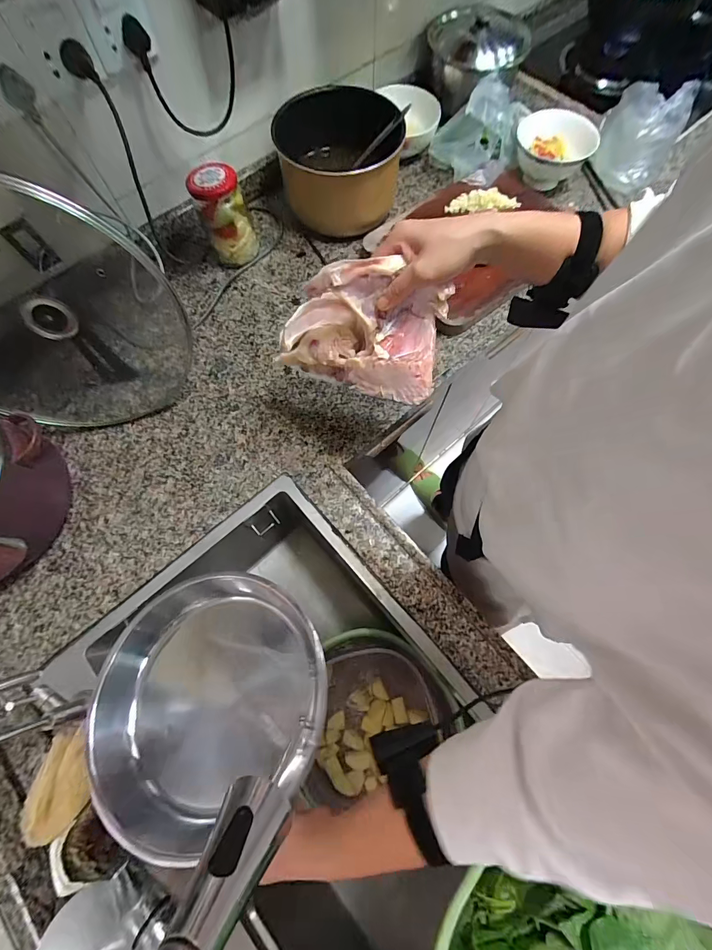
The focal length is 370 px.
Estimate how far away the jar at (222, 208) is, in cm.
68.6
